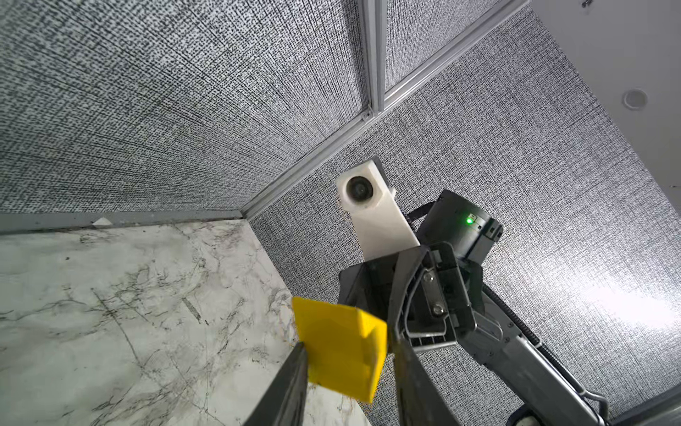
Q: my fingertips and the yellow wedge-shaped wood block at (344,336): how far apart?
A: 0.015 meters
